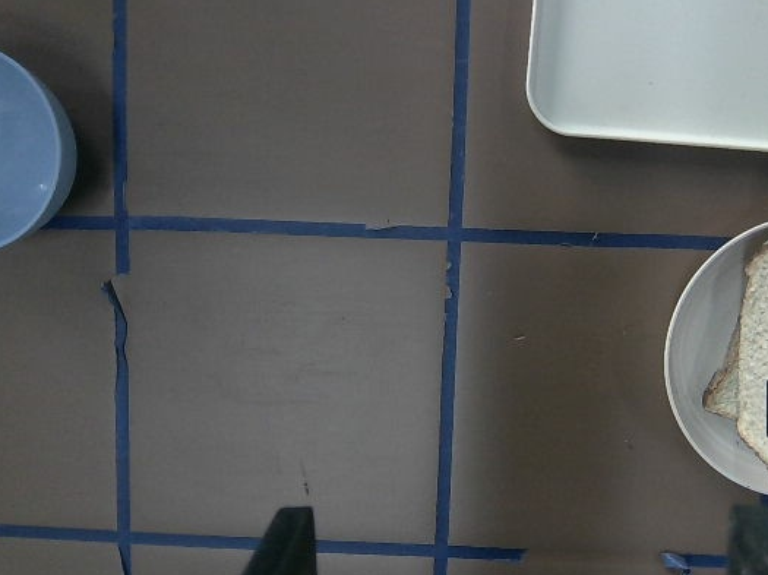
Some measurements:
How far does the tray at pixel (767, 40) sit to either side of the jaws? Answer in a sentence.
Centering the tool tip on the tray at pixel (767, 40) calls for a sideways translation of 0.197 meters to the right.
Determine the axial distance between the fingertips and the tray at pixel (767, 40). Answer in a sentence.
The tray at pixel (767, 40) lies ahead of the gripper tips, along the gripper axis, by 0.337 meters.
